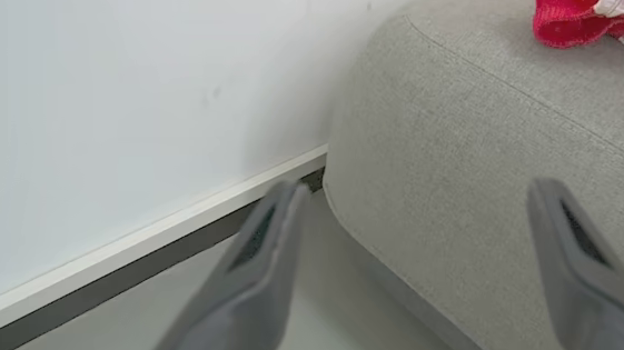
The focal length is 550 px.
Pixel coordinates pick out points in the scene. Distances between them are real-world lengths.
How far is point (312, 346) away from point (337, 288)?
0.079 meters

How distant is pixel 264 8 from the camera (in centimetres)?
52.3

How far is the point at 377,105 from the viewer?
46.1 cm

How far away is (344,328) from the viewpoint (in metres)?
0.592

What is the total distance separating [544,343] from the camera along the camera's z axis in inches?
15.63

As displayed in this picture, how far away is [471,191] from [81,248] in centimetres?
36.7

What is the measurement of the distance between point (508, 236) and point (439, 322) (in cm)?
15.6

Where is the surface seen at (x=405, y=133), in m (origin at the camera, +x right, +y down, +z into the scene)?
(0.077, -0.034, 0.441)

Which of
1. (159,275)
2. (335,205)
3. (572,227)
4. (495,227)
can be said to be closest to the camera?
(572,227)

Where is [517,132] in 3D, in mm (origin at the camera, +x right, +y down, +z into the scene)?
(148, -30, 373)

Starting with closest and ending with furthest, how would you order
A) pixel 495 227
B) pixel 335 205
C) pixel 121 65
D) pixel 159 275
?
1. pixel 495 227
2. pixel 121 65
3. pixel 335 205
4. pixel 159 275

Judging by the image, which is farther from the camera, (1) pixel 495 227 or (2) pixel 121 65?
(2) pixel 121 65

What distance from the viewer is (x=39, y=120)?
44.6cm

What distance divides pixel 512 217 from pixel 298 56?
12.15 inches

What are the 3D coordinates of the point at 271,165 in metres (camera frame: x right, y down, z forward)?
(-0.045, -0.012, 0.666)

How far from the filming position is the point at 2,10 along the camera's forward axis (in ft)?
1.255

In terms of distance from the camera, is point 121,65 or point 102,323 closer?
point 121,65

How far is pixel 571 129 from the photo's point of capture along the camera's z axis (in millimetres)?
354

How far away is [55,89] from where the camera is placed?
1.441 ft

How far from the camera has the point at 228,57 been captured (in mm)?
528

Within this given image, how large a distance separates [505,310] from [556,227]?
14.41 inches

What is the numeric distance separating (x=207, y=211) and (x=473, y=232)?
31.3cm

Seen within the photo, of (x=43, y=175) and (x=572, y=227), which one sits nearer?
(x=572, y=227)
